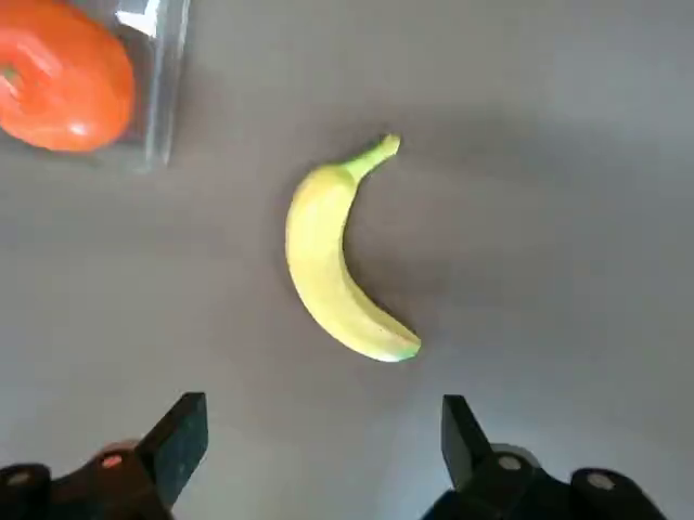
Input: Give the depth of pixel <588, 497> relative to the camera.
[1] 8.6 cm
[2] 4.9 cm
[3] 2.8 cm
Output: 1
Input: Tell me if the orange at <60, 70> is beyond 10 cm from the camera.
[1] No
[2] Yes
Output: 2
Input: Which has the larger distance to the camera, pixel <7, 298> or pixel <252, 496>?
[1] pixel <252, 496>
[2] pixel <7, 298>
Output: 1
